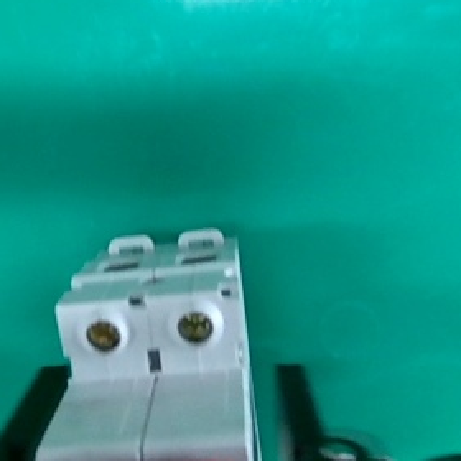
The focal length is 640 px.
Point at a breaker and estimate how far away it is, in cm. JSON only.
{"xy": [149, 453], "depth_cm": 10.4}
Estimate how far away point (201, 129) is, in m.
0.159
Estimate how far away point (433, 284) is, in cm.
16.4
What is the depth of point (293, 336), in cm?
16.8
